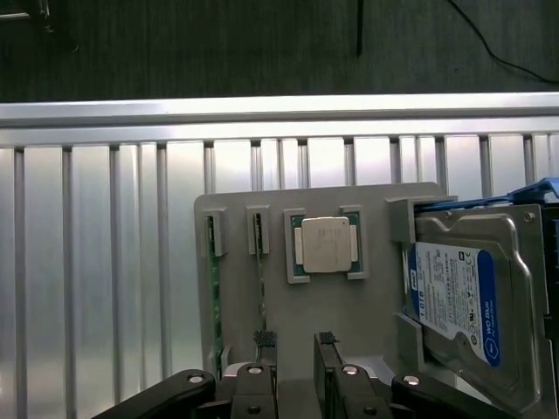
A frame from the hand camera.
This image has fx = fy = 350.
Could you estimate how far pixel x=47, y=304 is from the camera?
[A] 28 centimeters
[B] 17 centimeters
[A] 28 centimeters
Which object, pixel x=337, y=209 or pixel x=490, y=53, has more distance to the camera?
[A] pixel x=490, y=53
[B] pixel x=337, y=209
[A] pixel x=490, y=53
Which of these two is further from the camera: pixel x=357, y=175, pixel x=539, y=49?
[A] pixel x=357, y=175
[B] pixel x=539, y=49
[B] pixel x=539, y=49
I need to know if pixel x=224, y=14 is closer than 200 centimeters to the camera.
[A] No
[B] Yes
[B] Yes
